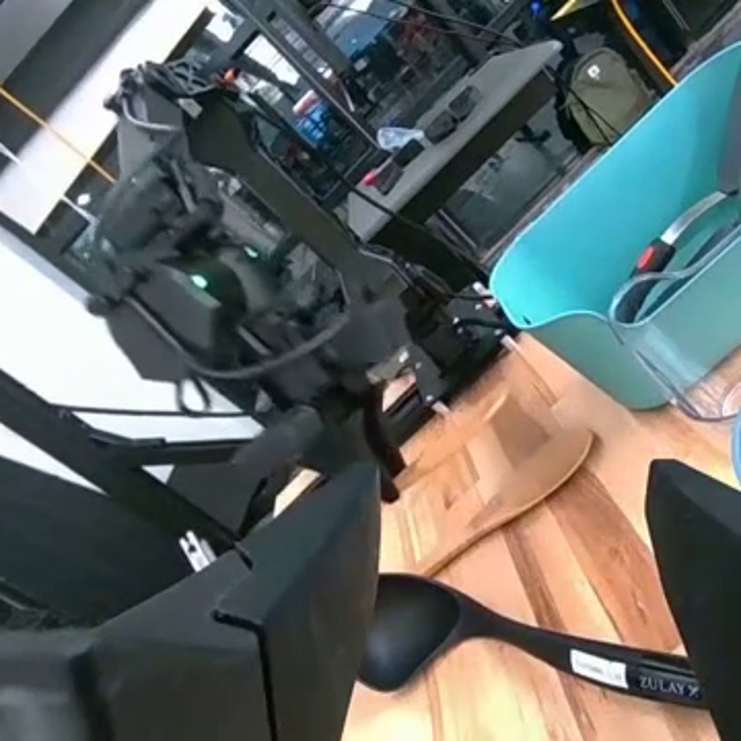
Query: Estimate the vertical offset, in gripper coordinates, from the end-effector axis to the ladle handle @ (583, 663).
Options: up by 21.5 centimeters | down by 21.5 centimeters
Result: down by 21.5 centimeters
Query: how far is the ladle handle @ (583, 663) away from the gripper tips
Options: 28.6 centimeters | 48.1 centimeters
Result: 28.6 centimeters
